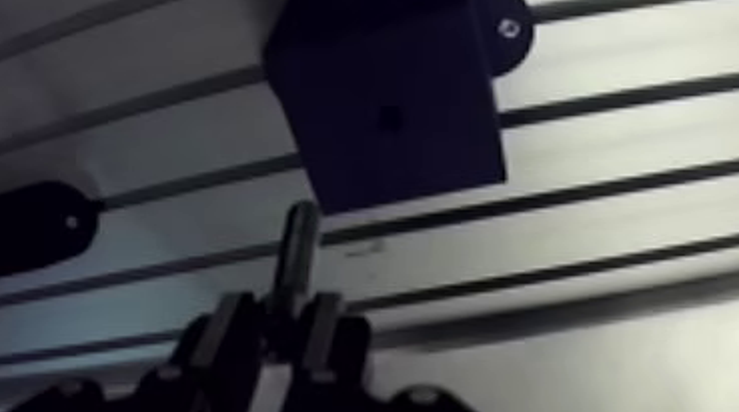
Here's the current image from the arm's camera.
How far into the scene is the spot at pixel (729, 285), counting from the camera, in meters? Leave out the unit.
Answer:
0.399
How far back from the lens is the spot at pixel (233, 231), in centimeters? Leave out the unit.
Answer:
40.4
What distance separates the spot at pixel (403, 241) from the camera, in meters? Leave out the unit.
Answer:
0.401
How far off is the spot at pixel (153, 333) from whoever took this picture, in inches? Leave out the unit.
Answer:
18.1
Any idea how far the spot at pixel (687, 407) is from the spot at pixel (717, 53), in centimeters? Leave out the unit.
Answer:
24.3
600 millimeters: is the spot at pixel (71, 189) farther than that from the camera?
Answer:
nope
